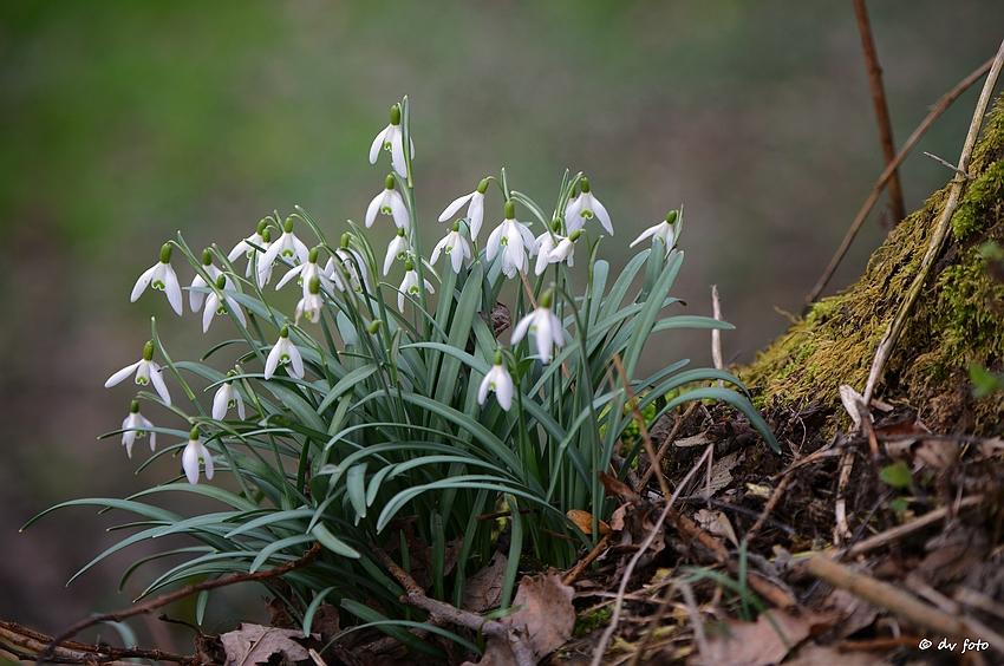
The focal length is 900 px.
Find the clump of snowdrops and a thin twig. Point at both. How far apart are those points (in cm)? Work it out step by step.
Clump of snowdrops: pixel (403, 387), depth ≈ 30.0 cm
Thin twig: pixel (888, 174), depth ≈ 39.1 cm
Difference in the image plane ≈ 21.8 cm
Depth difference = 39.1 - 30.0 = 9.1 cm
Distance = √(difference in the image plane² + depth difference²) = √(21.8² + 9.1²) = 23.6 cm
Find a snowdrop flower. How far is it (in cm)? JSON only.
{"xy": [510, 242], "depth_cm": 27.8}
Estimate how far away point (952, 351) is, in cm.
27.7
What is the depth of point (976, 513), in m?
0.21
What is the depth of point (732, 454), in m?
0.31
